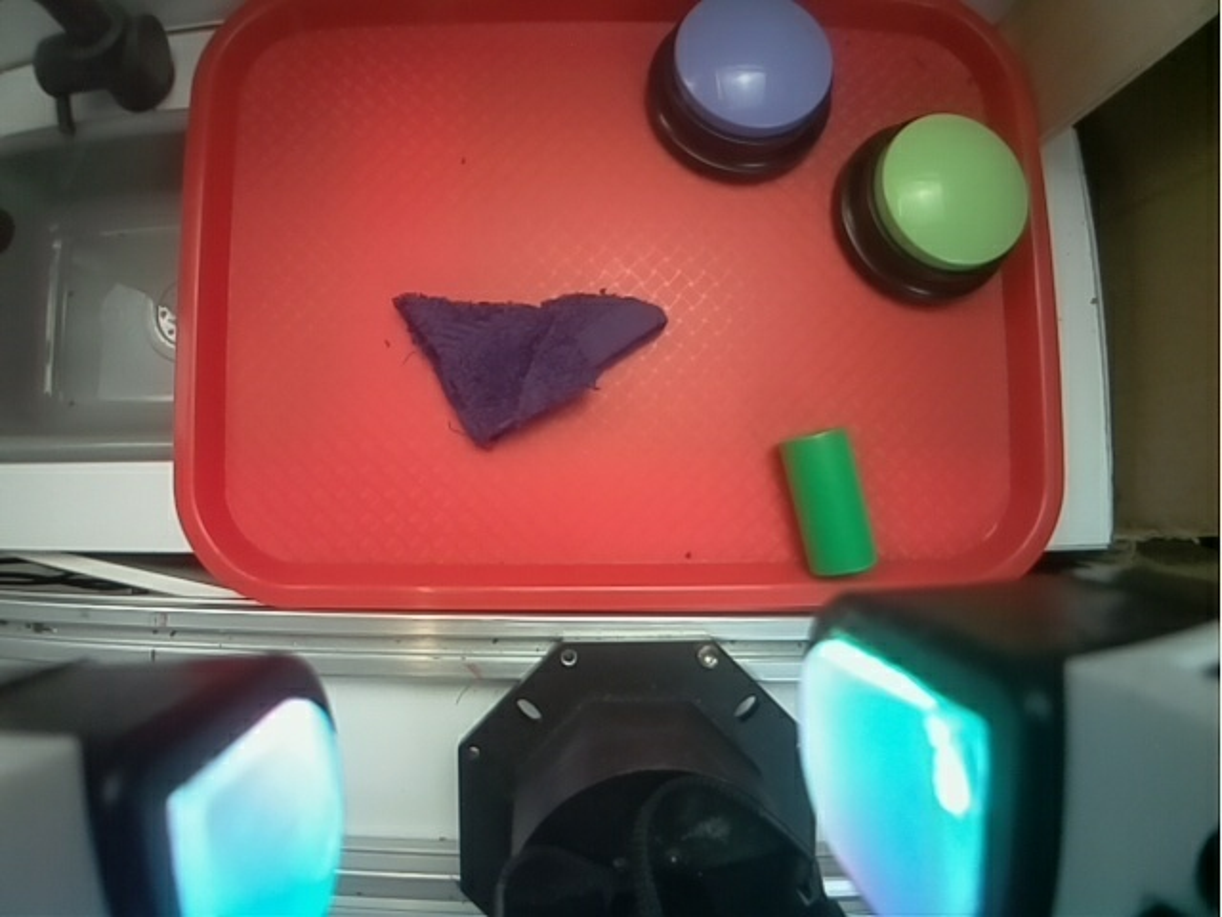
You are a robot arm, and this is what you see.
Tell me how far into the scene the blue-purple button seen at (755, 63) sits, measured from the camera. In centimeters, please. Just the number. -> 26.2
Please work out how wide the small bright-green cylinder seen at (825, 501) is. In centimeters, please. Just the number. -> 2.9
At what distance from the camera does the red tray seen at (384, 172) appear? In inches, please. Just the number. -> 11.5
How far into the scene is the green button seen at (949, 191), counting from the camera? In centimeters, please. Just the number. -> 25.8
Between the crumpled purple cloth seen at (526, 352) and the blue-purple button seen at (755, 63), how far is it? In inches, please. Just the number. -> 6.3
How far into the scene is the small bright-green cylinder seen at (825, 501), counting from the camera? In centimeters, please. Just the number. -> 26.7
